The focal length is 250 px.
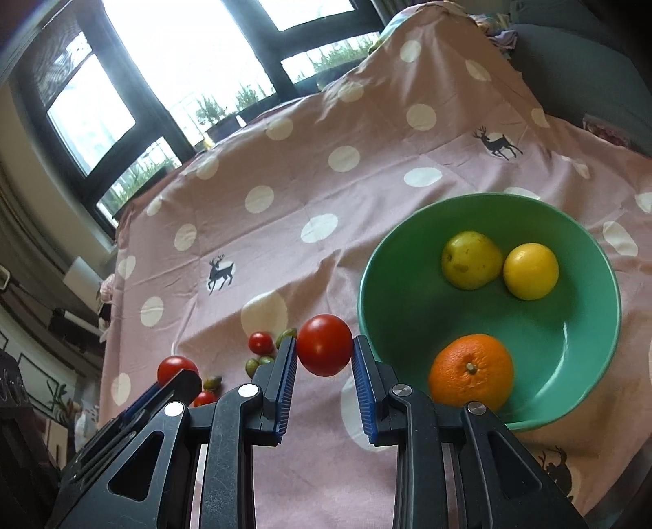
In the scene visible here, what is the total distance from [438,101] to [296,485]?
66.0cm

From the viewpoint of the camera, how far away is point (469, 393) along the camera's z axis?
12.4cm

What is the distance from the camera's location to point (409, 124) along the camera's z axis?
440mm

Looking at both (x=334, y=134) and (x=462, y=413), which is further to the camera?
(x=334, y=134)

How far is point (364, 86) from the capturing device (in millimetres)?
457

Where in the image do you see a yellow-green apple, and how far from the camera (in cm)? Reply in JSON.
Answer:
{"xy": [471, 259], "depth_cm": 18.9}

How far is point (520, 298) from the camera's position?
17.4cm

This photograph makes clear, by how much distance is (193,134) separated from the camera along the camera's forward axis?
0.981 metres

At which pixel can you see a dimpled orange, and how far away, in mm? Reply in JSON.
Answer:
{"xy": [470, 372], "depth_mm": 129}

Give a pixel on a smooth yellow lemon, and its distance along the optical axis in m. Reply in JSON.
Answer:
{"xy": [531, 271], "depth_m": 0.157}

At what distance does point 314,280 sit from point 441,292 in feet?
0.461

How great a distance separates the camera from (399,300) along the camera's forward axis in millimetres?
212

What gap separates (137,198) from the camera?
595 mm

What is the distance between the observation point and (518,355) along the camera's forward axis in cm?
15.6

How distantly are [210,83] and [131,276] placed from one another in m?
1.015

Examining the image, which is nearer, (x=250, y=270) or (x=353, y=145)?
(x=250, y=270)

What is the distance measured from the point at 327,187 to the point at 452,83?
368mm

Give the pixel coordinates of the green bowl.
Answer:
(578,390)

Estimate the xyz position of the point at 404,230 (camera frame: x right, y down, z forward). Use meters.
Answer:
(0.071, -0.042, 0.212)

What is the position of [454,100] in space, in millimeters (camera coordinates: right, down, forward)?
(271, -370, 372)

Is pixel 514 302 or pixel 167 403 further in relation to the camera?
pixel 514 302
